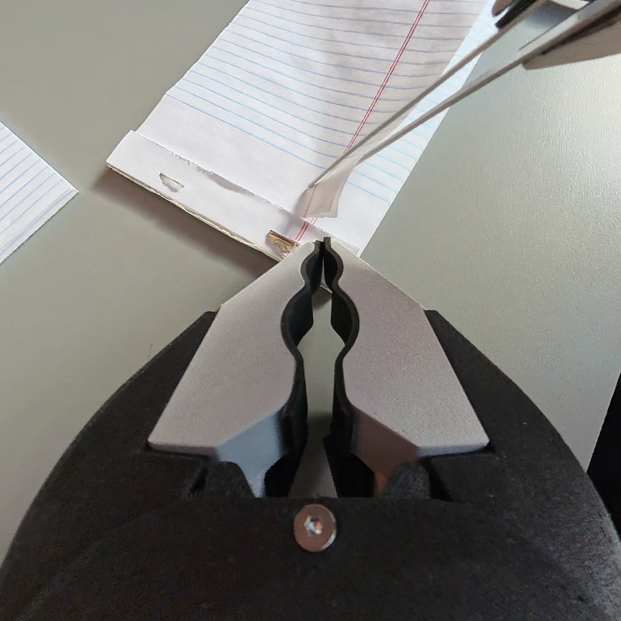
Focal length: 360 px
In camera coordinates, pixel (585, 281) has a depth of 6 inches.
Weighing the notepad located at (315, 72) against pixel (66, 28) for camera distance, the nearer is the notepad located at (315, 72).
Pixel (459, 25) sits 7 inches from the camera.
The scene depth at pixel (388, 304) is 4 inches.
From the notepad located at (315, 72) to pixel (585, 281) it is 6 inches.
